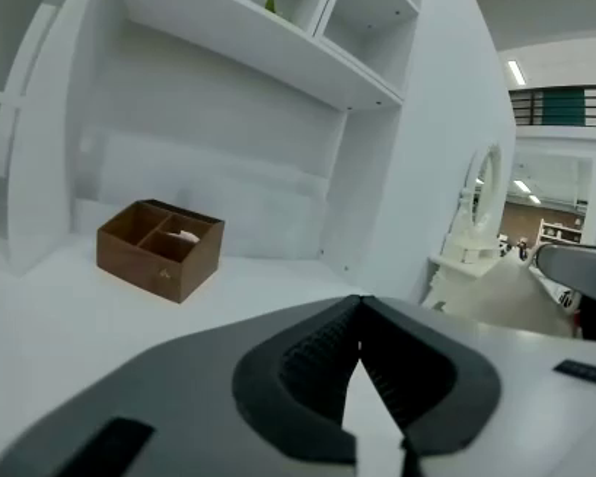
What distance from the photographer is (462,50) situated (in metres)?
0.688

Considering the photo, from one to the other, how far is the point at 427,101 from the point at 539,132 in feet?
11.685

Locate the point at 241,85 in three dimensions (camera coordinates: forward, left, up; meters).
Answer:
(0.513, 0.174, 0.399)

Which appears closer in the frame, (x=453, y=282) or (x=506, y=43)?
(x=453, y=282)

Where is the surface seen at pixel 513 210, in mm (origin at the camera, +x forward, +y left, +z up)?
(4192, -5831, 487)

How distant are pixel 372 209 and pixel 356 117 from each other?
31.3cm

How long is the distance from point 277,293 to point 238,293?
0.269 ft

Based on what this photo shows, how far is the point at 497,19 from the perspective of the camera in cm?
140.9

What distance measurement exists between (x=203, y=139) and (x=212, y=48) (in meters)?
0.229

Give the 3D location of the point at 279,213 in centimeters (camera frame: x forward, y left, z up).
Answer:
(63.9, 5.5, 7.0)

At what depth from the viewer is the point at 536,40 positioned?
1214 mm

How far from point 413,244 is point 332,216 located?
0.531 m

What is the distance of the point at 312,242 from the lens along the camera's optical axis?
0.721 meters

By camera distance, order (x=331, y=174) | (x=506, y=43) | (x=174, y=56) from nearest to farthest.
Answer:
(x=174, y=56), (x=331, y=174), (x=506, y=43)

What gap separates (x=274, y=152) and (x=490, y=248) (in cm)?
156.0

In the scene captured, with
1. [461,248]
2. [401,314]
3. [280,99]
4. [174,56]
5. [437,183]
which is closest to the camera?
[401,314]

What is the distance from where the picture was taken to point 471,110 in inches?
34.46

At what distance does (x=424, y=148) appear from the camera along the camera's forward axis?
781 mm

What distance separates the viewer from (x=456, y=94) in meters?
0.771

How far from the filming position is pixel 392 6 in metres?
0.367

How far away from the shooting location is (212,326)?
344 mm

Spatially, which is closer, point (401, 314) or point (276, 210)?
point (401, 314)
